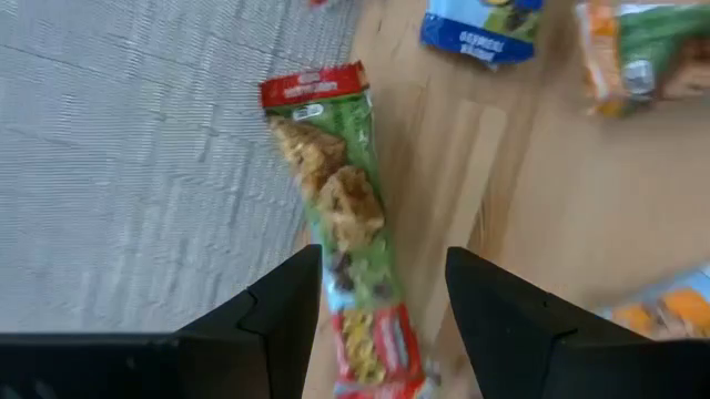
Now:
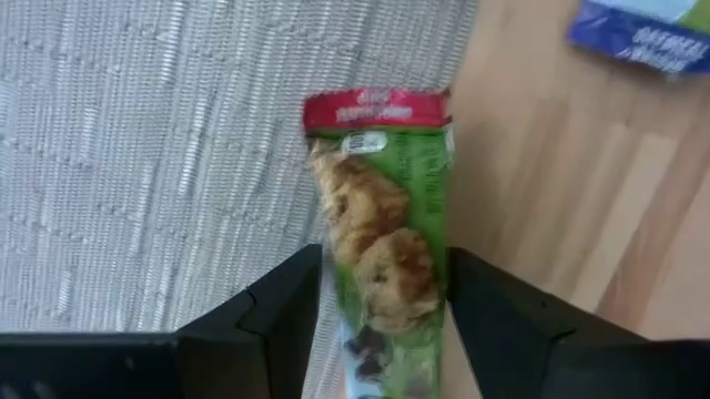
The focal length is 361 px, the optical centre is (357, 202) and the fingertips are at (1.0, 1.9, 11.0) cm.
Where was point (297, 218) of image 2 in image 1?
[234, 179]
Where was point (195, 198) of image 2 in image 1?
[153, 168]
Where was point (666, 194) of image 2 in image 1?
[505, 150]
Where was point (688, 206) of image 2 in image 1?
[521, 158]
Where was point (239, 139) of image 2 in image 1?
[187, 119]
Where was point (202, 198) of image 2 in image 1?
[158, 168]
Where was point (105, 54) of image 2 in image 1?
[84, 55]
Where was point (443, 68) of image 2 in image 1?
[337, 60]
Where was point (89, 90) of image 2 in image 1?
[70, 82]
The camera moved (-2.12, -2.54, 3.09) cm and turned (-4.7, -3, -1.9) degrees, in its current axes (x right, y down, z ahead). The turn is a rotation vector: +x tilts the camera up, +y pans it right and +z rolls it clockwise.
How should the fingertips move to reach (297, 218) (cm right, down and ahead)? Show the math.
In image 1: (234, 179)
Lens distortion: small
Corrected for the turn = (234, 179) rotated by (4.7, 3, 1.9) degrees = (255, 146)
Disparity in y = 146 − 218 = -72 px
Pixels from centre = 146 − 202 = -56 px
Depth = (focal length × move down − pixels from centre × move ahead) / disparity = (361 × (-2.54) − (-56) × 3.09) / (-72) = (-916.94 − (-173.04)) / (-72) = -743.9 / (-72) = 10.3 cm
Right of the camera = (x − centre x) × depth / focal length = (297 − 357) × 10.3 / 361 = -1.7 cm
Down from the camera = (y − centre y) × depth / focal length = (218 − 202) × 10.3 / 361 = 0.5 cm
Offset = (right, down, depth) − fingertips = (-1.7, 0.5, 10.3) − (1.0, 1.9, 11.0) = (-2.7, -1.4, -0.7) cm
Would the fingertips close on that exact spot? maybe
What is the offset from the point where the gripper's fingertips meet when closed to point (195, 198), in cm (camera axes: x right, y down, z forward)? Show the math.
In image 1: (153, 168)
Lens distortion: small
Corrected for the turn = (153, 168) rotated by (4.7, 3, 1.9) degrees = (177, 133)
Disparity in y = 133 − 198 = -65 px
Pixels from centre = 133 − 202 = -69 px
Depth = (focal length × move down − pixels from centre × move ahead) / disparity = (361 × (-2.54) − (-69) × 3.09) / (-65) = (-916.94 − (-213.21)) / (-65) = -703.73 / (-65) = 10.8 cm
Right of the camera = (x − centre x) × depth / focal length = (195 − 357) × 10.8 / 361 = -4.8 cm
Down from the camera = (y − centre y) × depth / focal length = (198 − 202) × 10.8 / 361 = -0.1 cm
Offset = (right, down, depth) − fingertips = (-4.8, -0.1, 10.8) − (1.0, 1.9, 11.0) = (-5.8, -2.0, -0.2) cm
Would the fingertips close on that exact spot? no
